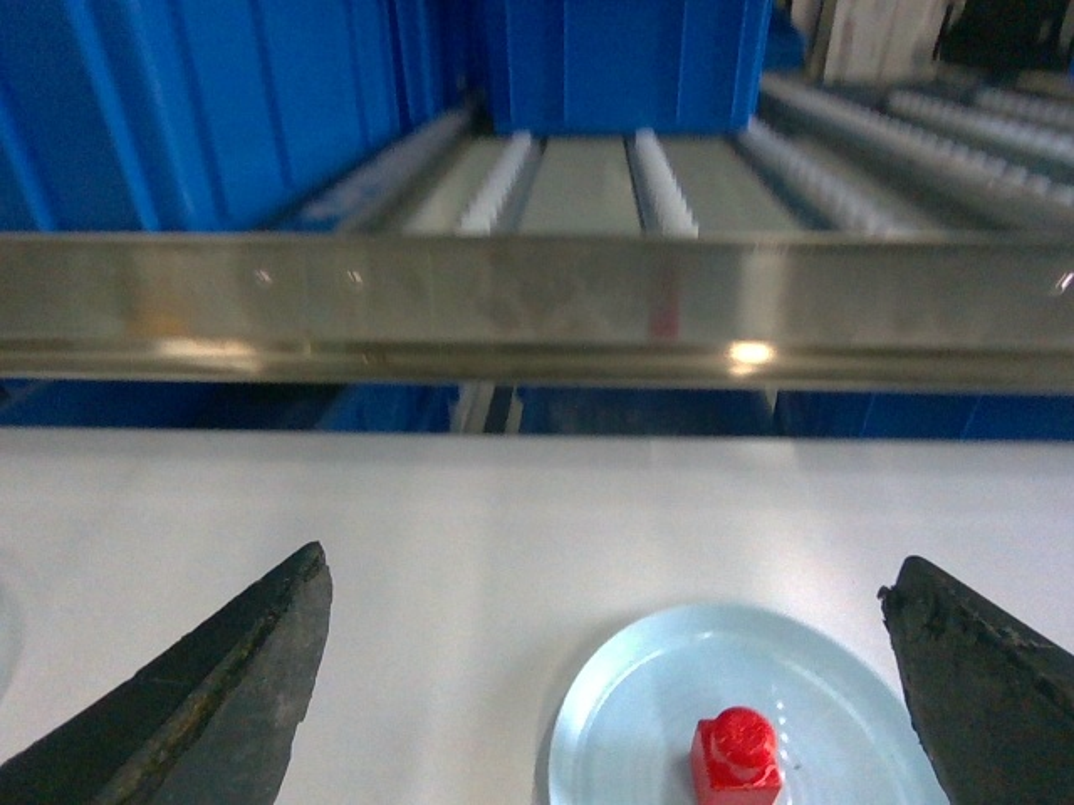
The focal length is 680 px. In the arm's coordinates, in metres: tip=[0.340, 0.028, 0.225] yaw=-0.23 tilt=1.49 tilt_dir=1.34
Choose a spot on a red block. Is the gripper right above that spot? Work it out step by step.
Red block: at (737, 755)
Going straight down, the gripper lands: below the picture
Error right in the picture ≈ 0.067 m
Error up in the picture ≈ 0.089 m
Picture right, in the arm's axes = (cos(yaw), sin(yaw)) = (cos(-0.23), sin(-0.23)) = (0.974, -0.228)
Picture up, in the arm's axes = (-sin(yaw), cos(yaw)) = (0.228, 0.974)
Move = error right × picture right + error up × picture up = 0.067 × (0.974, -0.228) + 0.089 × (0.228, 0.974) = (0.086, 0.071) m
Target = tip + move = (0.340, 0.028) + (0.086, 0.071) = (0.426, 0.099) m
Length of the move = √(0.086² + 0.071²) = 0.112 m
Lined up (within 0.02 m)? 0.112 ≥ 0.02, so no
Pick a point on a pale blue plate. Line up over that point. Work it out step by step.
Pale blue plate: at (623, 738)
Going straight down, the gripper lands: below the picture
Error right in the picture ≈ 0.022 m
Error up in the picture ≈ 0.118 m
Picture right, in the arm's axes = (cos(yaw), sin(yaw)) = (cos(-0.23), sin(-0.23)) = (0.974, -0.228)
Picture up, in the arm's axes = (-sin(yaw), cos(yaw)) = (0.228, 0.974)
Move = error right × picture right + error up × picture up = 0.022 × (0.974, -0.228) + 0.118 × (0.228, 0.974) = (0.048, 0.110) m
Target = tip + move = (0.340, 0.028) + (0.048, 0.110) = (0.388, 0.138) m
Length of the move = √(0.048² + 0.110²) = 0.120 m
Lined up already (within 0.02 m)? 0.120 ≥ 0.02, so no
